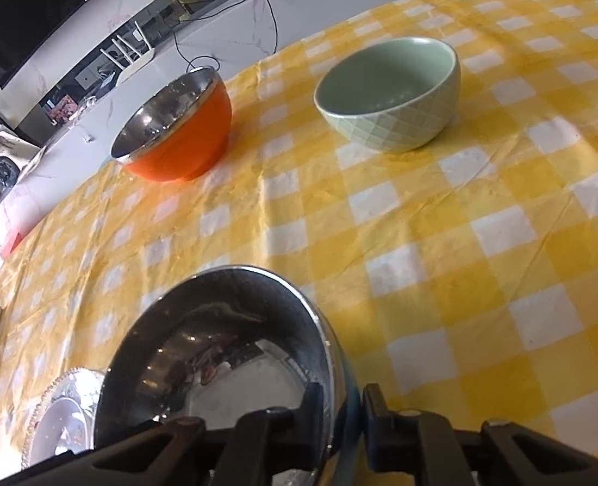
**Question:** What's the camera's distance to the spot at x=174, y=8 (inches)?
**Answer:** 59.1 inches

**Question:** the depth at the spot at x=142, y=375 (inches)?
**Answer:** 7.1 inches

**Question:** The spot at x=563, y=172 vs the spot at x=138, y=27, which is nearer the lens?
**Answer:** The spot at x=563, y=172

**Question:** Compared with the spot at x=407, y=320, is the spot at x=87, y=197 farther from the camera?
**Answer:** Yes

**Question:** What distance is the spot at x=322, y=220 from the camera at (inches)?
**Answer:** 10.9 inches

**Question:** How far would I have to move to get from the spot at x=322, y=220 to the spot at x=142, y=375 in a straight line (inches)?
**Answer:** 6.1 inches

**Question:** How far would I have to move to get from the spot at x=407, y=320 to the spot at x=174, y=8 in a straight line (inches)?
**Answer:** 70.4 inches

